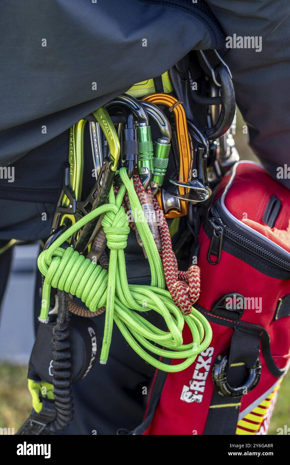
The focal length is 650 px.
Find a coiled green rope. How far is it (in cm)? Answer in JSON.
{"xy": [120, 290], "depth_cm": 57.4}
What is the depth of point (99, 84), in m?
0.54
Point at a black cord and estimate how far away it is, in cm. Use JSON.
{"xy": [62, 369], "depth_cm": 62.1}
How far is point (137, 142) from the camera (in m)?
0.58
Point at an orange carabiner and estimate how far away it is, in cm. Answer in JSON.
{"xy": [182, 146], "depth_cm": 60.5}
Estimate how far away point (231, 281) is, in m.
0.61
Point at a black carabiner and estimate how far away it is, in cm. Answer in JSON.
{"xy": [221, 100], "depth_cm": 59.4}
